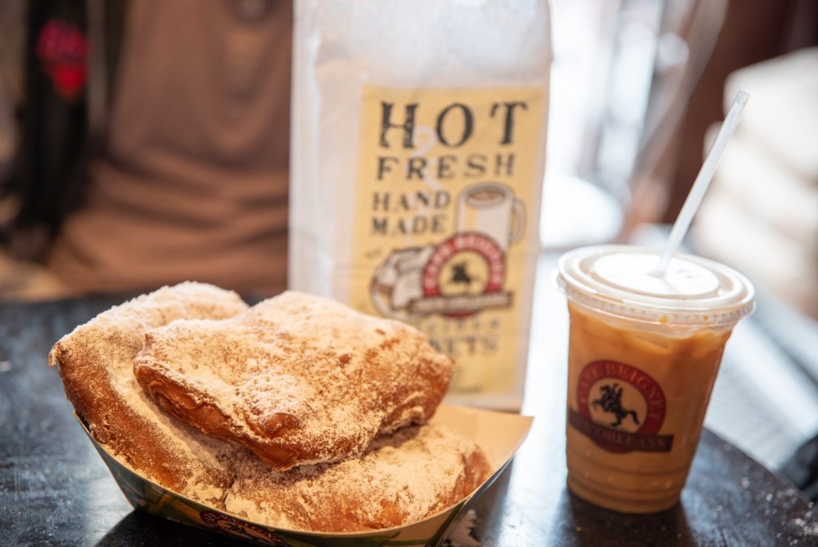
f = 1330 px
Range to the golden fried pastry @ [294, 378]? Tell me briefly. Approximately 56.5 cm.
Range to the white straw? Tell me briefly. Approximately 61.5 cm.
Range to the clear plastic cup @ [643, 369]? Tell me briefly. Approximately 61.6 cm.
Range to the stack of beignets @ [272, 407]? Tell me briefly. Approximately 54.4 cm.
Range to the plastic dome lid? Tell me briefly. Approximately 61.4 cm.
